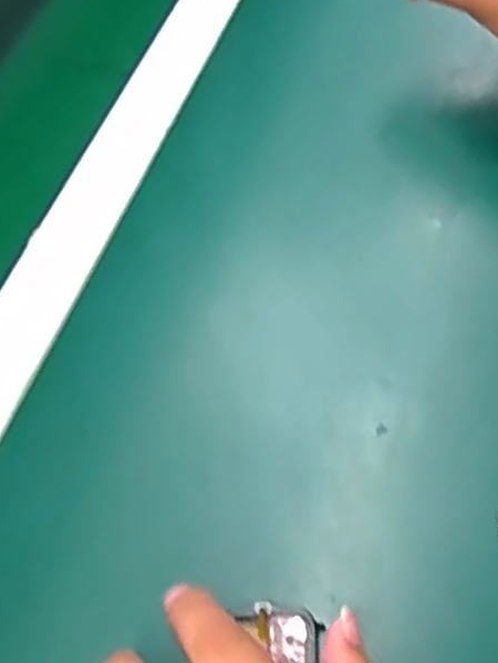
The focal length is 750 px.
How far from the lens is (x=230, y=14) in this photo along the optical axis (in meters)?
0.53

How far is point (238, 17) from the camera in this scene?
1.746ft

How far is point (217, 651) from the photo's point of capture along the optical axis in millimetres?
274

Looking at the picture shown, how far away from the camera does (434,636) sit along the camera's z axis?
32.4cm

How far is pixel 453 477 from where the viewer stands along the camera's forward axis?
14.03 inches

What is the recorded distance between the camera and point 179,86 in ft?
1.63

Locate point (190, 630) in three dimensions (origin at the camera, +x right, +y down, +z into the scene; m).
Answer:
(-0.020, 0.107, 0.283)

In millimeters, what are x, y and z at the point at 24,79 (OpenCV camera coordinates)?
(-161, -184, 555)

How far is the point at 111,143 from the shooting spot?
0.48 metres

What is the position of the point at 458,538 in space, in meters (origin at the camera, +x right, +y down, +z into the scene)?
(0.096, 0.094, 0.341)

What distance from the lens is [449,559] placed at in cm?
33.7

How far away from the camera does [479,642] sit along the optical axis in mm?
320
